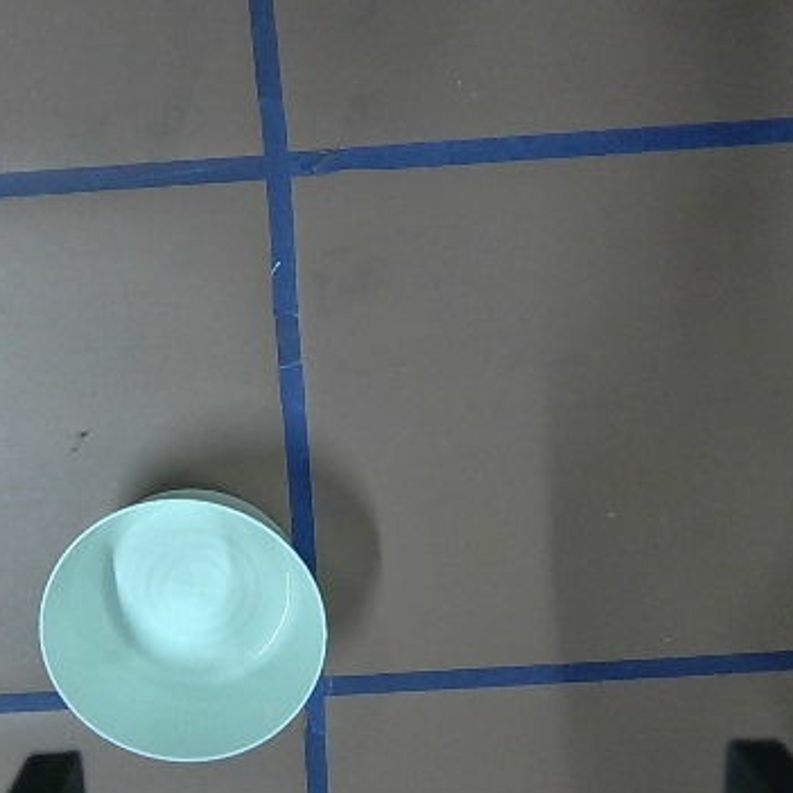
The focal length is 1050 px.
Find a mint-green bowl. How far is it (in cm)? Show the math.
Position in the image: (184, 617)
Edges: (54, 681), (312, 578)
Size in the image = sqrt((312 - 54)**2 + (681 - 578)**2) = 278 px
True size ~ 11.7 cm
Depth = focal length * true size / size in the image = 1050 * 11.7 / 278 = 44.2 cm
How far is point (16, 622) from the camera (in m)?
0.480
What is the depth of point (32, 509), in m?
0.466
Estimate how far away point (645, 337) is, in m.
0.443
